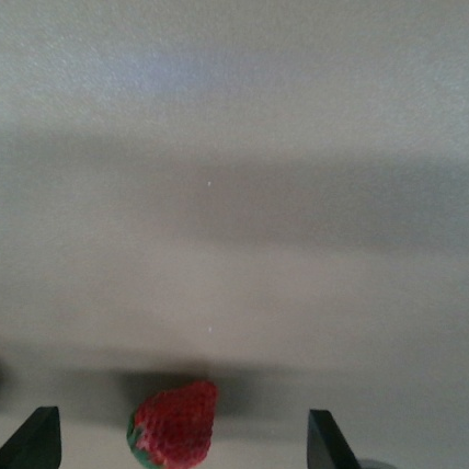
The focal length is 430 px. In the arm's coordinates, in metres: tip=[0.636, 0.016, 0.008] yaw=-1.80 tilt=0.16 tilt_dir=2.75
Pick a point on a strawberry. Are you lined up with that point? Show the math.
Strawberry: pixel (175, 425)
Spot straight below the gripper: (188, 419)
Gap right in the image ≈ -0.004 m
Gap up in the image ≈ 0.004 m
Image right, in the arm's axes = (cos(yaw), sin(yaw)) = (cos(-1.80), sin(-1.80)) = (-0.227, -0.974)
Image up, in the arm's axes = (-sin(yaw), cos(yaw)) = (0.974, -0.227)
Move = gap right * image right + gap up * image up = -0.004 * (-0.227, -0.974) + 0.004 * (0.974, -0.227) = (0.005, 0.003) m
New position = tip + move = (0.636, 0.016) + (0.005, 0.003) = (0.641, 0.019) m
Length of the move = sqrt(0.005^2 + 0.003^2) = 0.006 m
Lined up (within 0.02 m)? 0.006 < 0.02, so yes
